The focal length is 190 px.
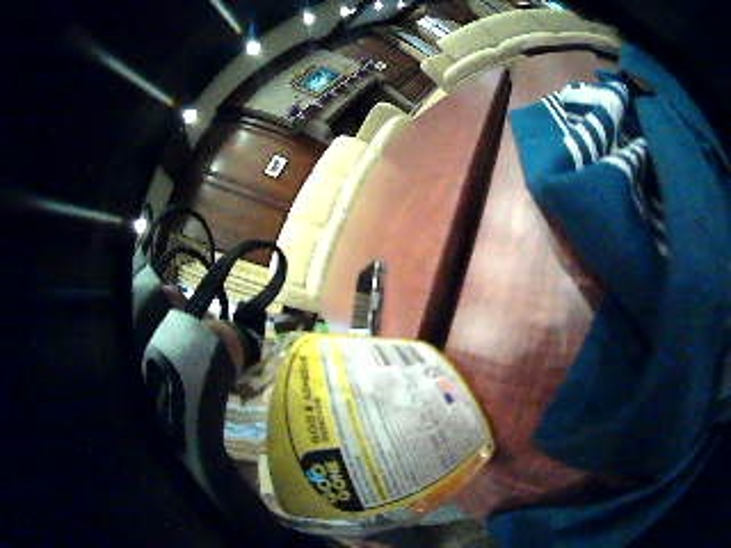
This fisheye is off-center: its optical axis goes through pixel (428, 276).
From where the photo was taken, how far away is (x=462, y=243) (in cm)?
14.3

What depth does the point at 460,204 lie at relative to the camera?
141 millimetres

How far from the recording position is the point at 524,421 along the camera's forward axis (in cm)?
6.4
